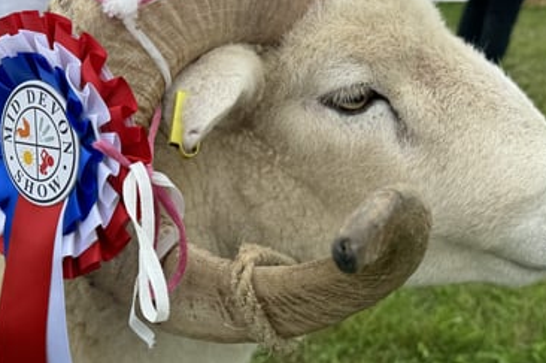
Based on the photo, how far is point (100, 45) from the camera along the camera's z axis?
1.39 m

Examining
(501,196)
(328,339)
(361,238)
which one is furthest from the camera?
(328,339)

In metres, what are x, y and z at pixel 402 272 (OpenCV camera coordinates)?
(0.18, 0.13, 1.20)

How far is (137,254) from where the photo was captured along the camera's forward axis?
4.81 feet

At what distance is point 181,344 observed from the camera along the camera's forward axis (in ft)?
5.45

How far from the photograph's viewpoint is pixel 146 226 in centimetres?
131

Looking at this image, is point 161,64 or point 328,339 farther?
point 328,339

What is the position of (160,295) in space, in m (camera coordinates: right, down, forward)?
(-0.17, 0.17, 1.29)

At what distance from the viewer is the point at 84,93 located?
52.1 inches

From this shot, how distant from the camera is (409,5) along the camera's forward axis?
64.6 inches

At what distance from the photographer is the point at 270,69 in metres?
1.61

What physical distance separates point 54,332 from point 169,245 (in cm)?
24

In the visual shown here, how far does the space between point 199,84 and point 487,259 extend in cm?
70

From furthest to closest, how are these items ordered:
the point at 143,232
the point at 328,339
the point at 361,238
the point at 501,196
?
the point at 328,339, the point at 501,196, the point at 143,232, the point at 361,238

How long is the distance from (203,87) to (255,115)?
211 millimetres

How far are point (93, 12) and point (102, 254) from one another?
0.41m

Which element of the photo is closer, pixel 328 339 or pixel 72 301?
pixel 72 301

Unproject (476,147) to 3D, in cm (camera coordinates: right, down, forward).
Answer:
(38, -6, 156)

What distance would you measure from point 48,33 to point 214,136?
0.40 meters

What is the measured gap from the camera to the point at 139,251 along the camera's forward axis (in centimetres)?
139

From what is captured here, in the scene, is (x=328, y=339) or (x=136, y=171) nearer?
(x=136, y=171)

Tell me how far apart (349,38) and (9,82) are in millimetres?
628

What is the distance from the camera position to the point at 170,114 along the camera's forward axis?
4.77 ft
